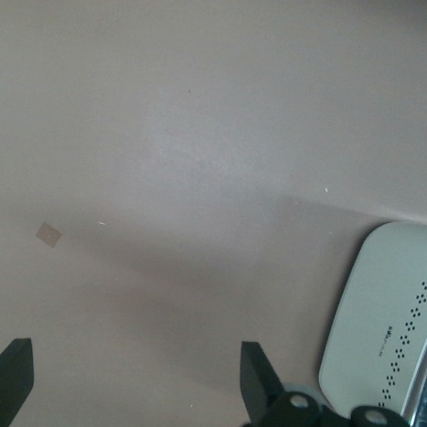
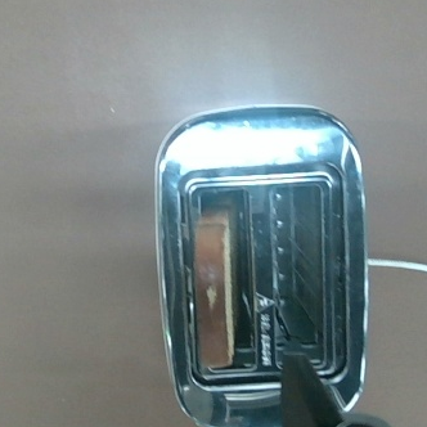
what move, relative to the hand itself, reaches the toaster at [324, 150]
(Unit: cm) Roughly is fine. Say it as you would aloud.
right twelve centimetres, up six centimetres and forward twenty centimetres
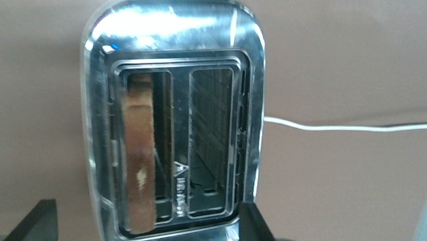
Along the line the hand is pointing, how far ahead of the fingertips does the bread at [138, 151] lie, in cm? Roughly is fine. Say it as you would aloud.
six centimetres
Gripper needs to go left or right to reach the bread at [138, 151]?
left
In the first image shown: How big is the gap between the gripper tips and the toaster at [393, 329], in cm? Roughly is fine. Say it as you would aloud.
twenty-nine centimetres
